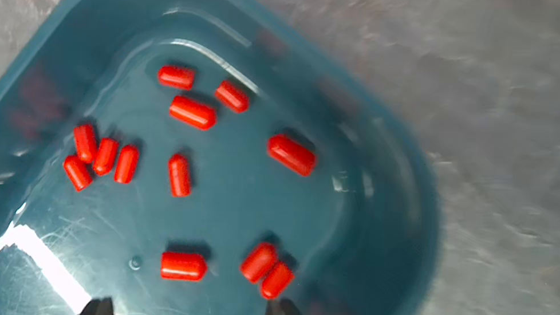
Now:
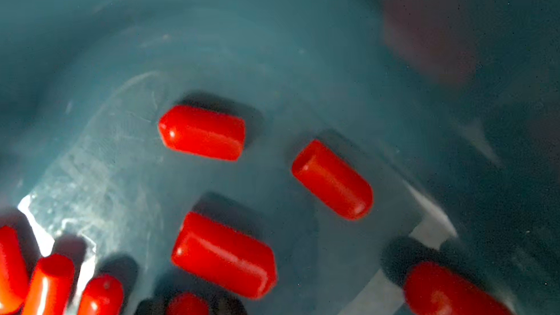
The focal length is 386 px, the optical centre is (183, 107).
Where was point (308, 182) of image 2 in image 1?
[221, 97]
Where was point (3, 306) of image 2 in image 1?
[85, 156]
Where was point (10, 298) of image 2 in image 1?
[88, 153]
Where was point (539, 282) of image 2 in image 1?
[331, 145]
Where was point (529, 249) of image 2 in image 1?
[325, 129]
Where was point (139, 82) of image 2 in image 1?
[150, 60]
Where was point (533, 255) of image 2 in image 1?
[327, 132]
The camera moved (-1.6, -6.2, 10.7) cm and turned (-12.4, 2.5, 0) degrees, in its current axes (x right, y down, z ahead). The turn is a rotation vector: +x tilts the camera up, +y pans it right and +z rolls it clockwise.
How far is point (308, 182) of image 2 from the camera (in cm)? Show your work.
In image 1: (221, 97)
Lens distortion: small
Without the rotation = (221, 97) rotated by (12.4, -2.5, 0) degrees = (205, 12)
Parallax in y = 12 − 182 = -170 px
Pixels from centre = 12 − 107 = -95 px
Depth = (focal length × move down − pixels from centre × move ahead) / parallax = (386 × (-6.2) − (-95) × 10.7) / (-170) = (-2393.2 − (-1016.5)) / (-170) = -1376.7 / (-170) = 8.1 cm
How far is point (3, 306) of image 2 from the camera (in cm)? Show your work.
In image 1: (85, 156)
Lens distortion: small, but non-square pixels can throw off triangulation
Depth by eye ≈ 9.1 cm
